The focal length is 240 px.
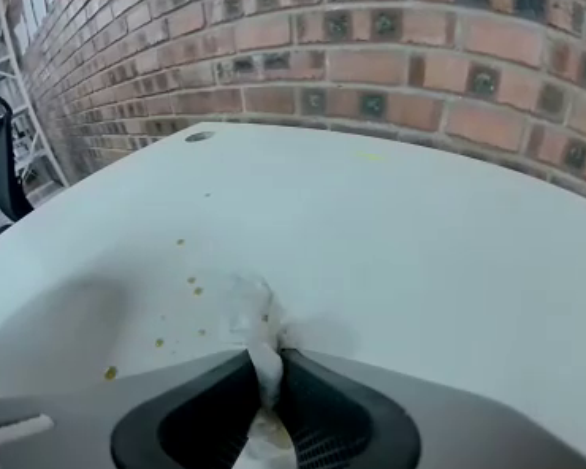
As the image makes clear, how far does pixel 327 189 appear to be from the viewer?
0.24m

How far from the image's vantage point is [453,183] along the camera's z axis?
0.25m

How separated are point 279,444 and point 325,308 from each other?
0.08 meters

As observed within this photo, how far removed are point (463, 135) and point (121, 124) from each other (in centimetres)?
97.4

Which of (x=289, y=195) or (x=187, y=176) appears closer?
(x=289, y=195)

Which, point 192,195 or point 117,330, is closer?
point 117,330

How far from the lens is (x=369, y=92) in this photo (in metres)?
0.33

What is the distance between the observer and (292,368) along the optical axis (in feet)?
0.29

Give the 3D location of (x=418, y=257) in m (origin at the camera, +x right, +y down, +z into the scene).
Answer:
(0.091, 0.017, 0.164)

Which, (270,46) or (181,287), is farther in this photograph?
(270,46)

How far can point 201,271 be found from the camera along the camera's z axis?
159 millimetres

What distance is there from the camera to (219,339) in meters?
0.12

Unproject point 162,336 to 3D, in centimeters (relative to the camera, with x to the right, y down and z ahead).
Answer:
(-7.5, 6.0, 12.0)

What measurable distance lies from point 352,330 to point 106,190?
1.112 feet

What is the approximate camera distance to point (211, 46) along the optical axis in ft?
1.27

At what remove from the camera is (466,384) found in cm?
9.7

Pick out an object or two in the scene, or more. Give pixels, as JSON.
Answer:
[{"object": "crumpled tissue", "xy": [249, 303]}]

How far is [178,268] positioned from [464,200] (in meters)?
0.27
